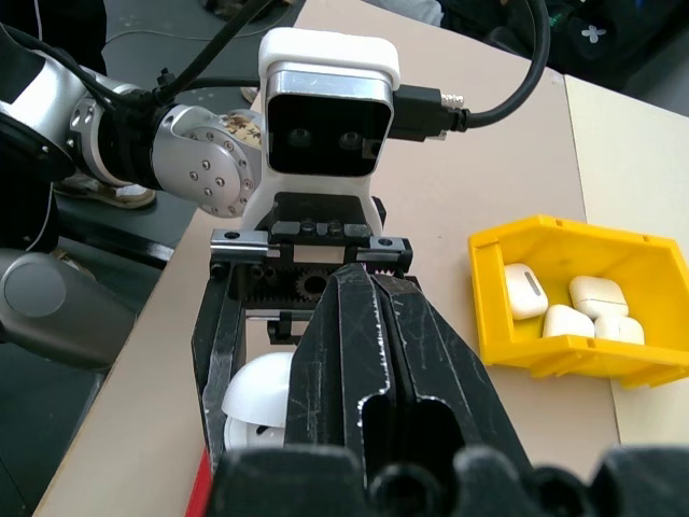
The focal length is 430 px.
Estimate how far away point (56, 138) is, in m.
0.257
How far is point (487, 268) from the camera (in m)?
0.352
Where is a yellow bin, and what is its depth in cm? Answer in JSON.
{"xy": [563, 250], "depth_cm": 35.3}
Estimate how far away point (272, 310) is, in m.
0.156
